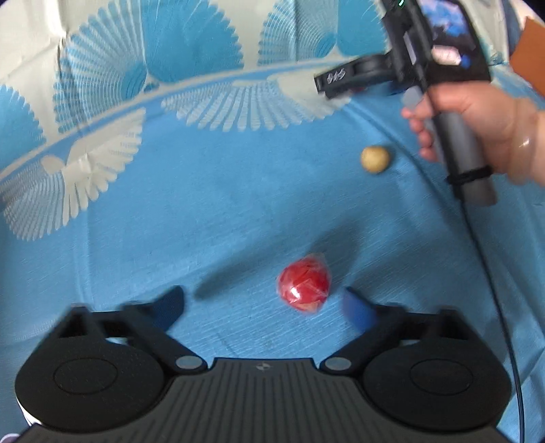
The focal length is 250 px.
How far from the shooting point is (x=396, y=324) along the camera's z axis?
0.077 meters

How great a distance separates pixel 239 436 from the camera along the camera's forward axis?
0.120ft

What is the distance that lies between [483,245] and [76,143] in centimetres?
46.4

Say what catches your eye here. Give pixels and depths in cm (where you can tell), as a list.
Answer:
- black cable (494, 293)
- small yellow-brown fruit (374, 159): 18.7 cm

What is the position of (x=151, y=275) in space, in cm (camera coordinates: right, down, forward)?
(-8.1, 3.4, 16.6)

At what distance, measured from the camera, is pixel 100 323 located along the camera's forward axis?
7.5 cm

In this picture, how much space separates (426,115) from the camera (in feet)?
0.486

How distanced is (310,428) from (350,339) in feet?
0.348

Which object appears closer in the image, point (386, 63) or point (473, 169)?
point (473, 169)

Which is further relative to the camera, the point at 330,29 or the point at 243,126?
the point at 330,29

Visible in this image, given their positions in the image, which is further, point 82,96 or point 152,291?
point 82,96

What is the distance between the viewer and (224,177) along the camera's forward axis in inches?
8.30

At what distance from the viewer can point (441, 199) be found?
0.181 meters

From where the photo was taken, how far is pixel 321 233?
17.4cm

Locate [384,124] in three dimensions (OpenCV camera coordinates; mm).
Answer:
(128, -112, 237)

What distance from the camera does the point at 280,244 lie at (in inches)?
6.78

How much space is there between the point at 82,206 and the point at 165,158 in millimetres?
101

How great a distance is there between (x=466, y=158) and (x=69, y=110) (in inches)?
16.55
